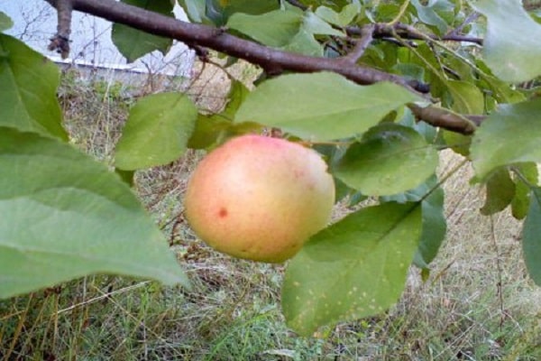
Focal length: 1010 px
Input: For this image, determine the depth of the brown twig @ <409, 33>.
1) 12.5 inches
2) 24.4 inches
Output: 2) 24.4 inches
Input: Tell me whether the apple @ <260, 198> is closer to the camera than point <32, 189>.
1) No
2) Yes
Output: 1) No
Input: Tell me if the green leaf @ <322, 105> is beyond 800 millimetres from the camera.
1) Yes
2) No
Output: 2) No
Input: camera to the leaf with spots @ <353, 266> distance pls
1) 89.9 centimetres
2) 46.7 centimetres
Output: 2) 46.7 centimetres
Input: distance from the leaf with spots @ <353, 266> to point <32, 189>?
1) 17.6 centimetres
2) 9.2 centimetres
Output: 1) 17.6 centimetres
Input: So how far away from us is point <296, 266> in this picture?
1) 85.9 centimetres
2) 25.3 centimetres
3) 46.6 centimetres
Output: 3) 46.6 centimetres
